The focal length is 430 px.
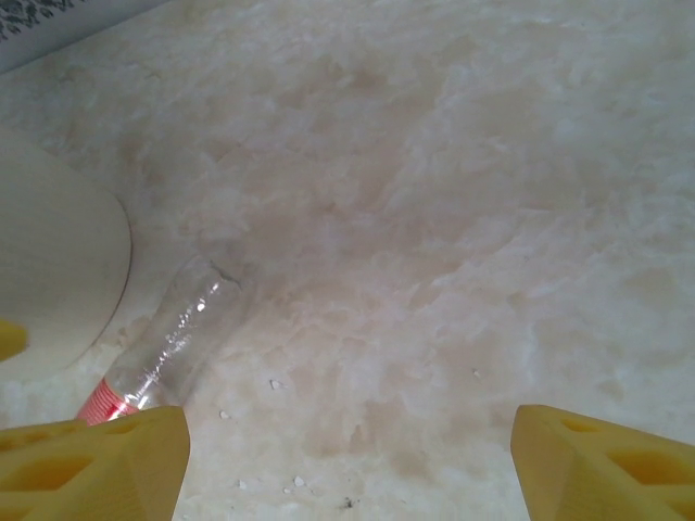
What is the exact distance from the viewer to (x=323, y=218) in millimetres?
369

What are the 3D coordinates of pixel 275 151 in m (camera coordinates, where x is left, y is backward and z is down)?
(0.069, -0.408, -0.109)

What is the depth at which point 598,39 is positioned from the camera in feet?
1.09

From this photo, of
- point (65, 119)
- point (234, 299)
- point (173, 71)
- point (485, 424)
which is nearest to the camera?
point (485, 424)

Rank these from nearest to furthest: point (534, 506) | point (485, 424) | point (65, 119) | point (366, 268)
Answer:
point (534, 506)
point (485, 424)
point (366, 268)
point (65, 119)

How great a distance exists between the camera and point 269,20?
1.530ft

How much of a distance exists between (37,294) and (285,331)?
0.671 ft

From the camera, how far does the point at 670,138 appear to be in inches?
11.59

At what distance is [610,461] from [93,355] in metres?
0.45

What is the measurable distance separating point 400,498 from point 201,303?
0.22 m

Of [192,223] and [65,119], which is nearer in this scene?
[192,223]

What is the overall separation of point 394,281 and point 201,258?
185mm

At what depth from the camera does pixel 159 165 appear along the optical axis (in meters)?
0.46

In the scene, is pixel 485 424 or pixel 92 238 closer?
pixel 485 424

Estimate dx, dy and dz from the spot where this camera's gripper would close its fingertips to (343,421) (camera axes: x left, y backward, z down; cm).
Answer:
(0.4, -21.9, 7.9)

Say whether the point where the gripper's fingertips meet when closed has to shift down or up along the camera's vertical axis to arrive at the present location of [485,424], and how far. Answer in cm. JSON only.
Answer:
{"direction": "down", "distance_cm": 7.0}

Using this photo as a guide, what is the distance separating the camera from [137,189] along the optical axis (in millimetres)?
457

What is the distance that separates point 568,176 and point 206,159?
33.3cm

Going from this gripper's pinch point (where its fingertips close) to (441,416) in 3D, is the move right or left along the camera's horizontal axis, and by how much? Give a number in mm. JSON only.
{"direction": "right", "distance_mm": 63}

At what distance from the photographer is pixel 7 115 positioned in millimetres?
589

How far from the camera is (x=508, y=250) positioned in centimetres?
30.9

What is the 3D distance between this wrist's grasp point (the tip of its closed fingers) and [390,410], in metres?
0.22

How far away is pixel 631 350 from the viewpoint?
0.27 meters

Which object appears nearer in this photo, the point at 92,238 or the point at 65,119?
the point at 92,238

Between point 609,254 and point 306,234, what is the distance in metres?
0.23

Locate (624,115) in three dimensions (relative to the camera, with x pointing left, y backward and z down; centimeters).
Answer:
(-20.3, -30.9, -10.9)

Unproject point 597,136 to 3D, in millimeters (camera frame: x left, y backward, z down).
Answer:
(-184, -311, -95)
